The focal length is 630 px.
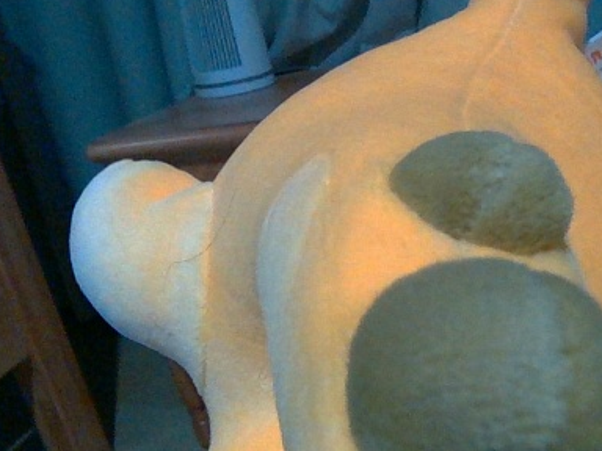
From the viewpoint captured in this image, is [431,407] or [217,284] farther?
[217,284]

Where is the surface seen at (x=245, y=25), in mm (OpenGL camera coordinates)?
(-74, 270, -852)

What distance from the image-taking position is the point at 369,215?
7.1 cm

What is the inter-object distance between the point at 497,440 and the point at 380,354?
0.014m

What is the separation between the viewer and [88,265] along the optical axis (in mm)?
163

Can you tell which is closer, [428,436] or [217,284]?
[428,436]

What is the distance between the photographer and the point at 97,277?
15.9cm

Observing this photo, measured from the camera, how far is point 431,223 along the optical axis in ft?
0.221

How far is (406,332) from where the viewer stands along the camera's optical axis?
0.190ft

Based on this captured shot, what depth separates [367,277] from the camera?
66mm

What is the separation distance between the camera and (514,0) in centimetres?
15.4

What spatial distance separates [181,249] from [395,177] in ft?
0.265

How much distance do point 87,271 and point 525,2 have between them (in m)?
0.131

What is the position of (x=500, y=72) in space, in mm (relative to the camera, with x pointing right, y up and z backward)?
(45, 34, -137)

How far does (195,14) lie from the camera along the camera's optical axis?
855 millimetres

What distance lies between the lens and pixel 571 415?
4.9cm

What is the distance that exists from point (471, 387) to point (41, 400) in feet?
3.114

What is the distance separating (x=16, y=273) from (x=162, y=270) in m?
0.755

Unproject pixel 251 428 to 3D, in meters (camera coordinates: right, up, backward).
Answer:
(-0.009, -0.039, -0.120)

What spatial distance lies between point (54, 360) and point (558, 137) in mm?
867
